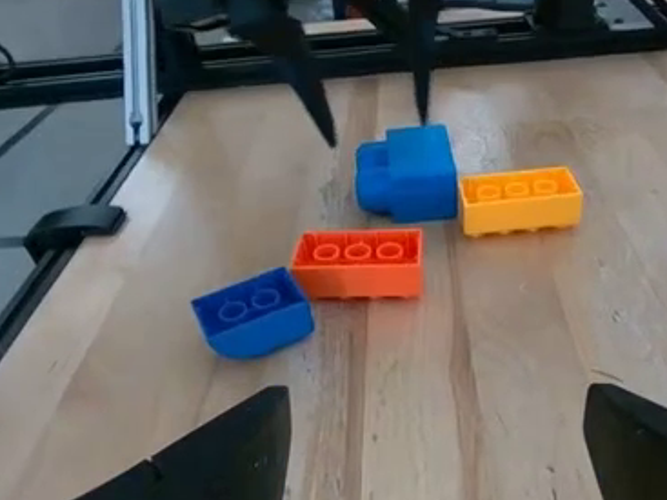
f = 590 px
Ignoring left-right and up-down, how far ahead of the fingers along the approach axis is the orange brick at (358, 264)?
Answer: Approx. 18.5 cm
gripper pushed 7 cm where it points... still short of the blue block at (253, 315)?
Answer: Yes
The blue block at (253, 315), left of the hand or right of it?
Answer: Left
How far is the orange brick at (358, 264) displaced sideways from the gripper fingers?
Answer: 2.1 cm to the left
